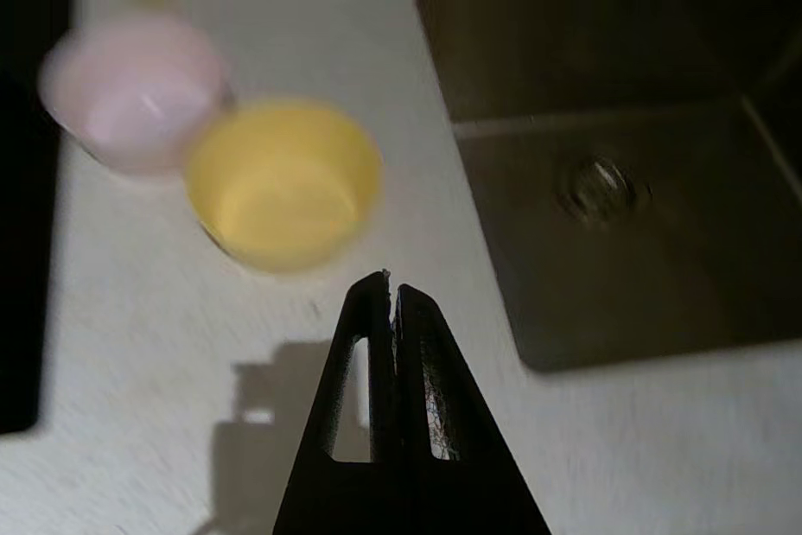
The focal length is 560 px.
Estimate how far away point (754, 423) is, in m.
0.33
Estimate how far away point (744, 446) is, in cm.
32.0
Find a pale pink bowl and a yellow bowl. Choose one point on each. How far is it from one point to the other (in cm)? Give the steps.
Pale pink bowl: pixel (132, 80), depth ≈ 43.4 cm
Yellow bowl: pixel (282, 174), depth ≈ 39.7 cm
Difference in the image plane ≈ 14.6 cm
Depth difference = 43.4 − 39.7 = 3.7 cm
Total distance = √(difference in the image plane² + depth difference²) = √(14.6² + 3.7²) = 15.1 cm
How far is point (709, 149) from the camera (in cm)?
70.3
